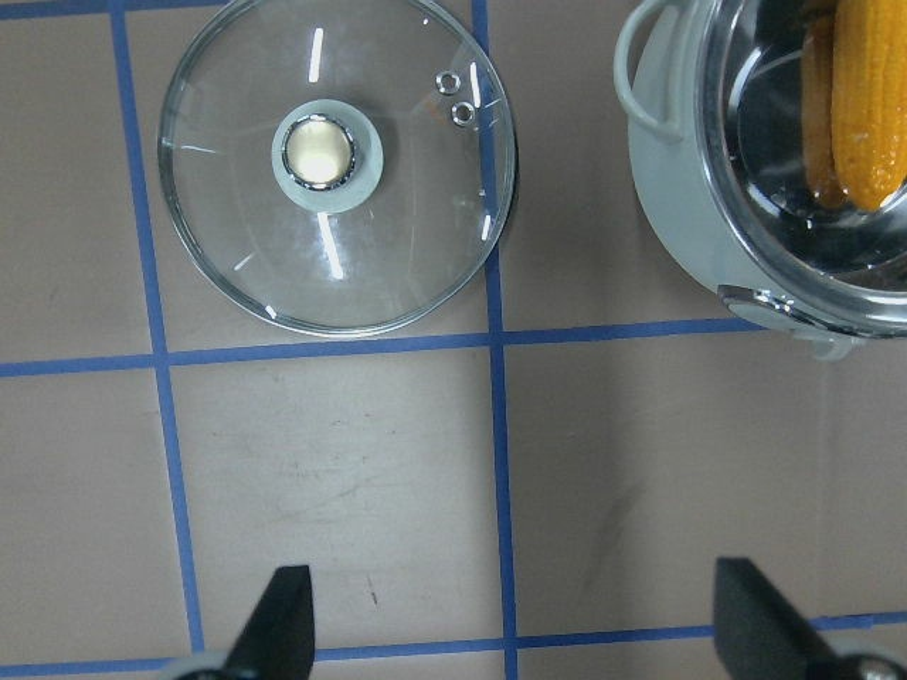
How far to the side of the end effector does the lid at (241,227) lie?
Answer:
Roughly 16.2 cm left for the lid at (241,227).
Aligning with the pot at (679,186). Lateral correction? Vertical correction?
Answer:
The move is 10.9 cm right and 12.1 cm up.
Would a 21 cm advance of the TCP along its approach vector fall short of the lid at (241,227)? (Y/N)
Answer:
Y.
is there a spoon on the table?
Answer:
No, there's no spoon in view.
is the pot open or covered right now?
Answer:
Open, lid off
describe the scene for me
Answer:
A brownish-grey surface is marked into a grid with blue lines. A round glass lid lies at the upper left, and a light-coloured pot holding a yellow corn-like item and a brownish-orange item is at the upper right. Two dark gripper fingers show at the bottom edge.
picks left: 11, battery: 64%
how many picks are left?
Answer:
There are 11 picks left.
